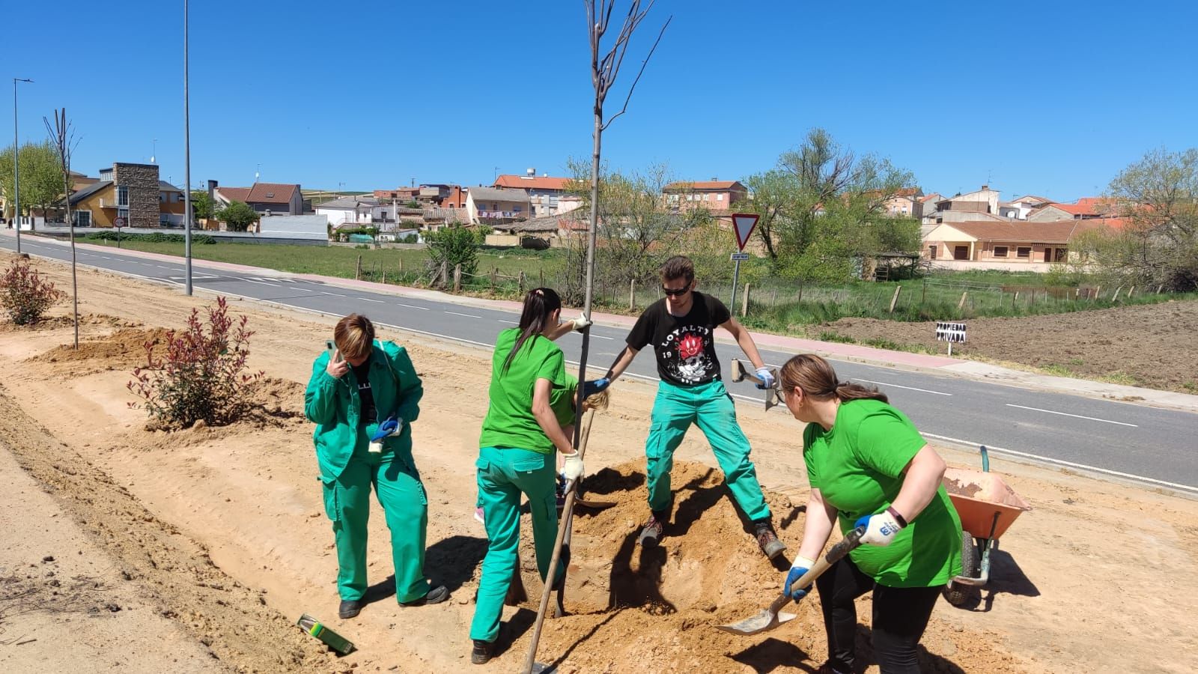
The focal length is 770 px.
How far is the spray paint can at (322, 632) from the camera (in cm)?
389.6
